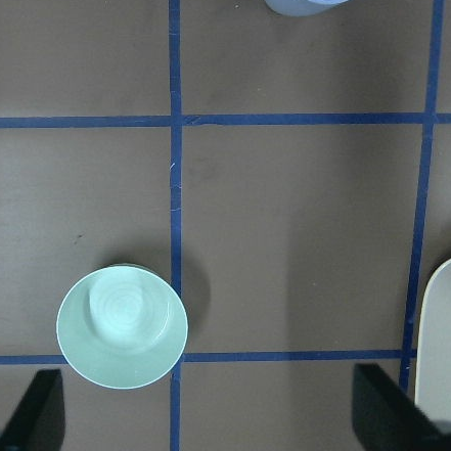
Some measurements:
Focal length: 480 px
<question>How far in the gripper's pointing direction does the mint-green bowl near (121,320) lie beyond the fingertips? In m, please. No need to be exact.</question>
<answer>Around 0.31 m</answer>
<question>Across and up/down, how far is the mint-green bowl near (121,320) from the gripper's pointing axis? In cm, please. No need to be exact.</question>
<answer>6 cm left, 9 cm down</answer>
